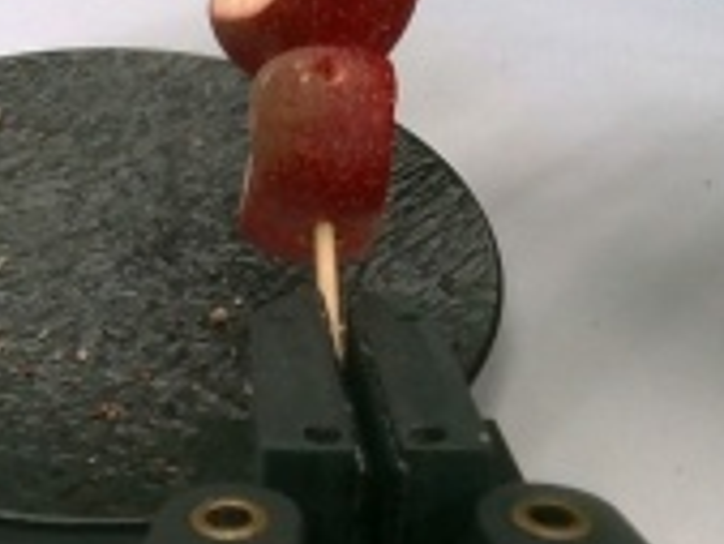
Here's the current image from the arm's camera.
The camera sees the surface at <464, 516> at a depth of three inches.
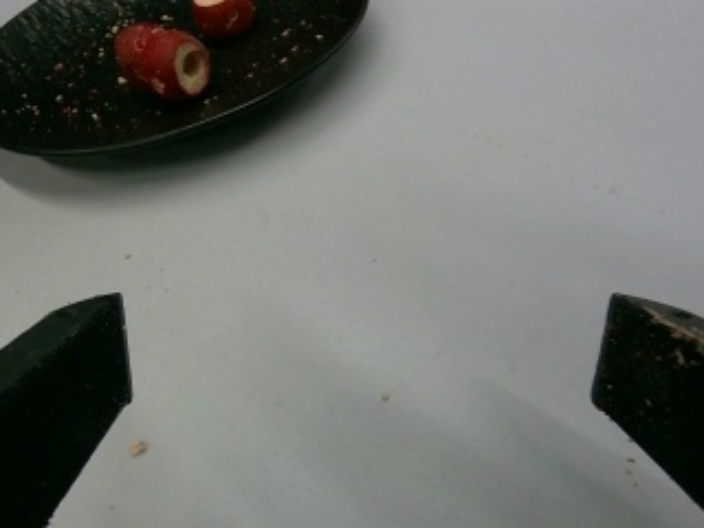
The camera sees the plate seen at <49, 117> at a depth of eight inches.
